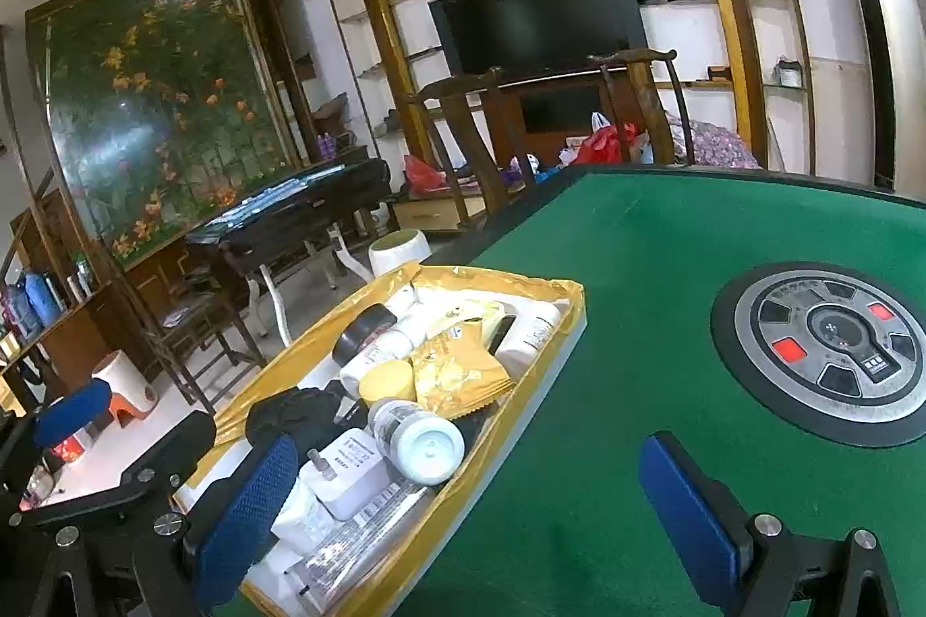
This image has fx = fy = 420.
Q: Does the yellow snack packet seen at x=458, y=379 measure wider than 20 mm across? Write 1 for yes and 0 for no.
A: 1
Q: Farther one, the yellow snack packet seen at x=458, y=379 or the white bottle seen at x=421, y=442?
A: The yellow snack packet
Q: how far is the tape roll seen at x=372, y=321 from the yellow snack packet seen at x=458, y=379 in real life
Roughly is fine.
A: 93 mm
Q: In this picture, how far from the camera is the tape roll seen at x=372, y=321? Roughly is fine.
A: 299 mm
